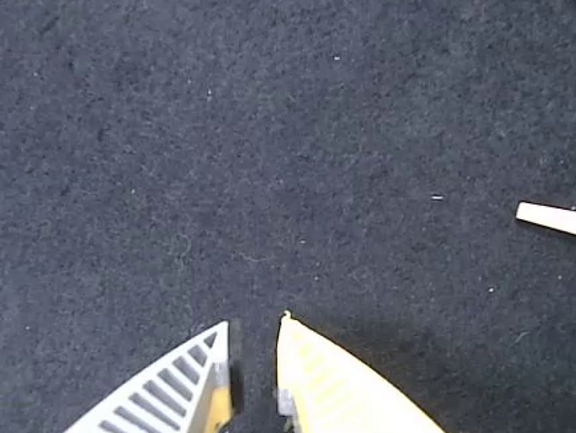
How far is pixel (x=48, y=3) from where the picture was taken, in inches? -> 6.2 in
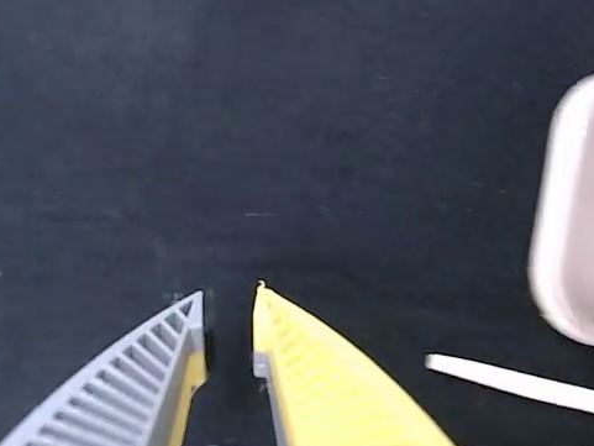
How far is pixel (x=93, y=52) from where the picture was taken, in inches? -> 5.4 in
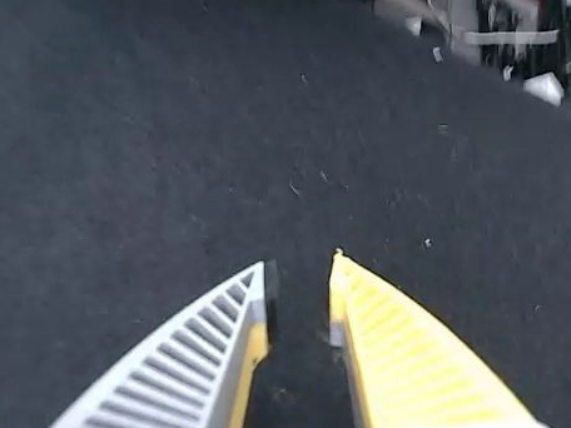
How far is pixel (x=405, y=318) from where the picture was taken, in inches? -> 4.2 in
